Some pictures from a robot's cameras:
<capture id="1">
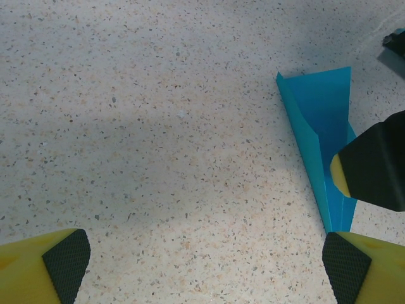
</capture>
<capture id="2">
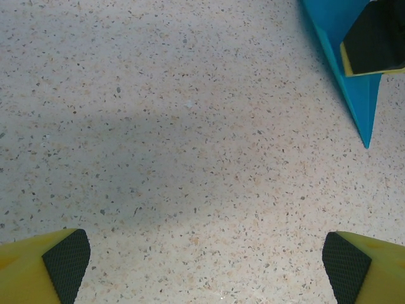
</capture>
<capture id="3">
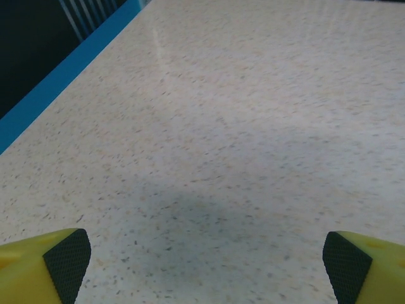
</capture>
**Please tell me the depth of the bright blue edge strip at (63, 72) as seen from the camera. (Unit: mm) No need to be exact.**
362 mm.

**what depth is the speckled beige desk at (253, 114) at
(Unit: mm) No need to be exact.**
278 mm.

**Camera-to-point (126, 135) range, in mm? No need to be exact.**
273 mm.

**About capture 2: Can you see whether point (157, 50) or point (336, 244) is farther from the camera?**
Point (157, 50).

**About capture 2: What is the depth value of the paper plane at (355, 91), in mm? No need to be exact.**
264 mm.

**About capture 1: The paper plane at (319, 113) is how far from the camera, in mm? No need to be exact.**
282 mm.

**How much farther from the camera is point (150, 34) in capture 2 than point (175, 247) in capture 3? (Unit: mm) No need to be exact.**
42 mm.

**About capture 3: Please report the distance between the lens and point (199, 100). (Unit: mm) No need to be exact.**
297 mm.

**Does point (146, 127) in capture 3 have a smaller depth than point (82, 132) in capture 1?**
No.

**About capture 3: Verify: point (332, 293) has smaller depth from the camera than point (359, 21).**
Yes.

